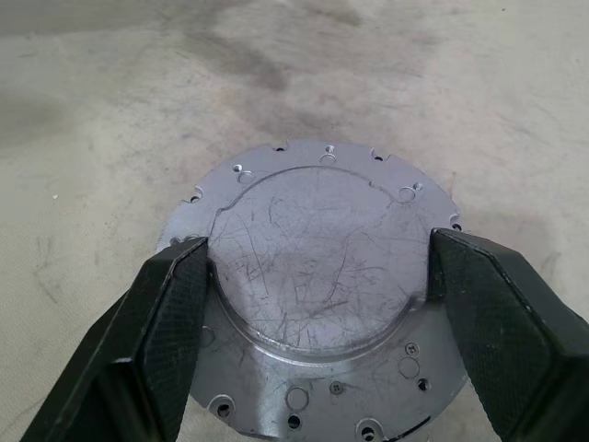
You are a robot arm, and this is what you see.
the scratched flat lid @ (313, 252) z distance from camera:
0.097m
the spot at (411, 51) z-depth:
0.184m
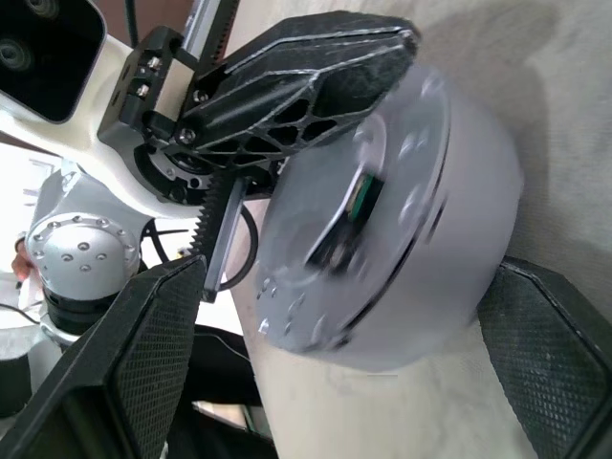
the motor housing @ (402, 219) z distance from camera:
0.075m
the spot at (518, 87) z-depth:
0.099m
